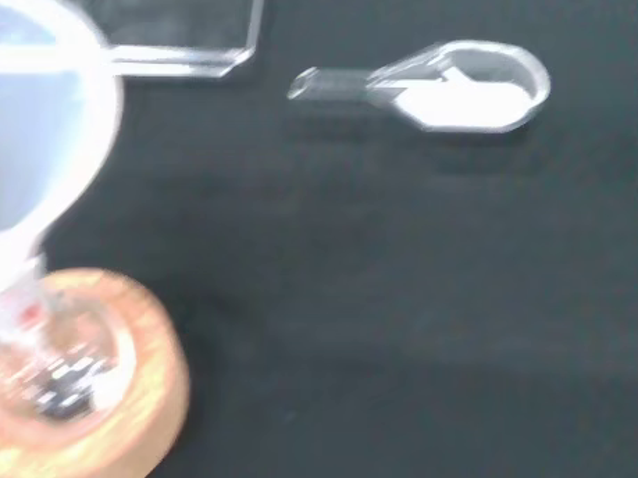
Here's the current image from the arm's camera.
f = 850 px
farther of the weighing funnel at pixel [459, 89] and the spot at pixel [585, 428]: weighing funnel at pixel [459, 89]
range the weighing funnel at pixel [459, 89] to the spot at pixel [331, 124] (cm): 5.7
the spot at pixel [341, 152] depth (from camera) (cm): 36.8
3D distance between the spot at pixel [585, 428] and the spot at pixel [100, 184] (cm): 21.8
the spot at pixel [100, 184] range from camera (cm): 36.6
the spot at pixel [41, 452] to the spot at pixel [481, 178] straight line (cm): 20.4
